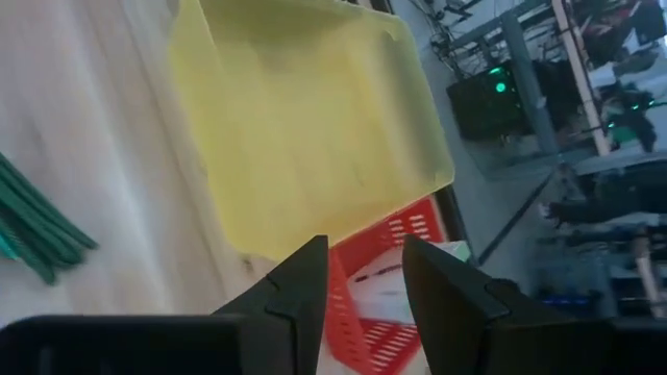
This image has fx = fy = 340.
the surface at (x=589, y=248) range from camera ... 3.0m.
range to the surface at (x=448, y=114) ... 2.7m.
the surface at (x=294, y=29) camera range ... 0.3m.
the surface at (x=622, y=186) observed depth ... 3.0m.
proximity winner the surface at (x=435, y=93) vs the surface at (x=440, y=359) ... The surface at (x=440, y=359).
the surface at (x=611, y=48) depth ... 2.3m.
